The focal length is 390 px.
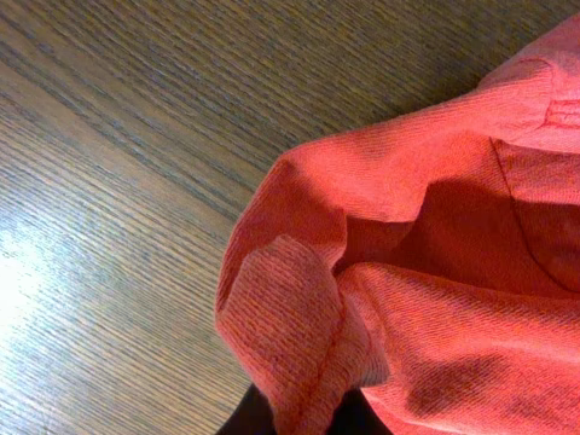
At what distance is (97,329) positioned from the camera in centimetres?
14.9

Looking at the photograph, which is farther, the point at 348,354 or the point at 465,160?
the point at 465,160

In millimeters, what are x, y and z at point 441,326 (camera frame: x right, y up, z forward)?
(49, -35, 124)

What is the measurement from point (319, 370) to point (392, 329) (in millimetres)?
63

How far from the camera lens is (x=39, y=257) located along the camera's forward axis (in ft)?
0.48

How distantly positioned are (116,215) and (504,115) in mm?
130

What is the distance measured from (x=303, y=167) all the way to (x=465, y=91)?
56 mm

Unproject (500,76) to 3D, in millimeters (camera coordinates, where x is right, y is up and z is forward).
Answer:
(60, 40, 108)

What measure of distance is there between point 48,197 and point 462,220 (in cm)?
14.2

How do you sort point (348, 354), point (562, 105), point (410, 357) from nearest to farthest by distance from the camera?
point (348, 354) < point (562, 105) < point (410, 357)

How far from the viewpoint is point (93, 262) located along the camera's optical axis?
0.14m

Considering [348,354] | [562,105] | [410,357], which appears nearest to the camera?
[348,354]

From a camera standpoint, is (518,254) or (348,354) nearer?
(348,354)

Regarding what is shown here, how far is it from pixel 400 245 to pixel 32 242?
0.13 meters

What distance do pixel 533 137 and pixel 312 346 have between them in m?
0.10

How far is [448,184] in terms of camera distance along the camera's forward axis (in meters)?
0.13

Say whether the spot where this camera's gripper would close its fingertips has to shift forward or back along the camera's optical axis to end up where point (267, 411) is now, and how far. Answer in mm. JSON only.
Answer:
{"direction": "back", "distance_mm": 34}

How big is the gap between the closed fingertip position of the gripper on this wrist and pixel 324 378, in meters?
0.03

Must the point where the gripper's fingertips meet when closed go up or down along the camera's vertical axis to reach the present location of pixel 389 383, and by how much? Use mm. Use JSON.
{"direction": "down", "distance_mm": 23}

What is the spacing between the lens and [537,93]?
10.7 centimetres

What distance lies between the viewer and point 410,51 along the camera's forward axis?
119 millimetres

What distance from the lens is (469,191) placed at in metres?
0.13

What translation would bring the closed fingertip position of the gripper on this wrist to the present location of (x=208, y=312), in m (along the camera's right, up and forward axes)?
(-0.033, 0.000, 0.047)

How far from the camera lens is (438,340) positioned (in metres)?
0.13

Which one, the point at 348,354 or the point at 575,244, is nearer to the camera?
the point at 348,354

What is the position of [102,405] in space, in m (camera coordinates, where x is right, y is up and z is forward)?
(-0.073, -0.073, 0.155)

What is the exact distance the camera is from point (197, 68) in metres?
0.13
